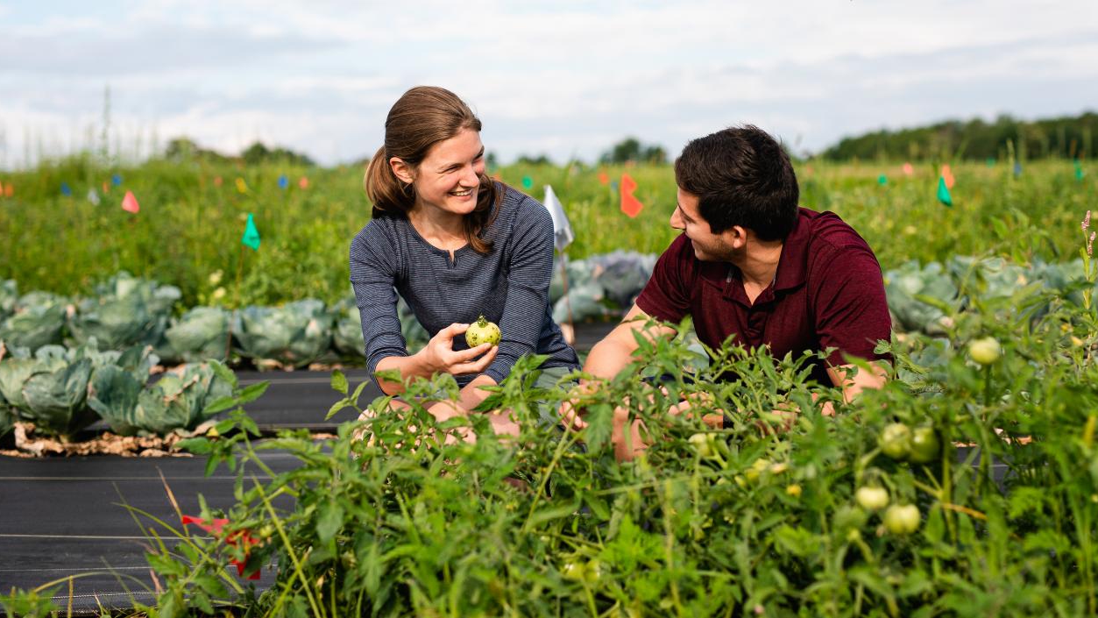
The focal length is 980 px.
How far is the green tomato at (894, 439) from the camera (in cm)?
112.5
